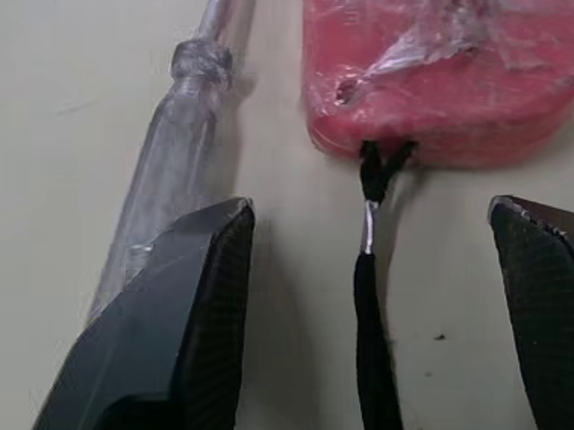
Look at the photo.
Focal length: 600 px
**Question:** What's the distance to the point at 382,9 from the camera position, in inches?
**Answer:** 4.5 inches.

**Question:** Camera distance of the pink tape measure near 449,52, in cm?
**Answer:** 10.9 centimetres.

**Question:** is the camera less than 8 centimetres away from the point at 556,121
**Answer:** Nope.

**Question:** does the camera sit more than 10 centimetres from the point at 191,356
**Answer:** Nope.

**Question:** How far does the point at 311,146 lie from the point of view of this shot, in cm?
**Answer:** 11.8 centimetres.

